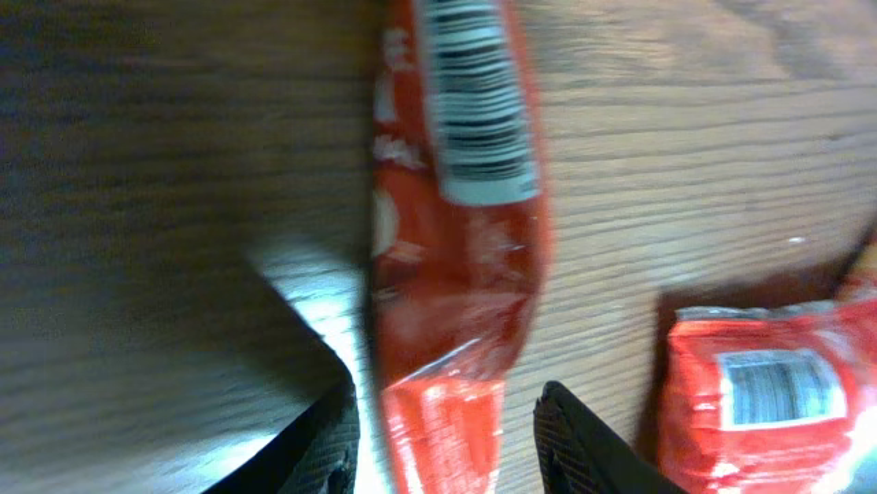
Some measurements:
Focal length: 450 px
The gripper's vertical error to the slim red sachet at pixel (461, 212), expressed in its own frame, is 0.05 metres up.
The horizontal offset in the image from the tool tip to the white barcode strip at pixel (781, 384) is 0.10 metres right.
Along the gripper's pointing direction, the white barcode strip at pixel (781, 384) lies ahead of the fingertips by 0.03 metres.
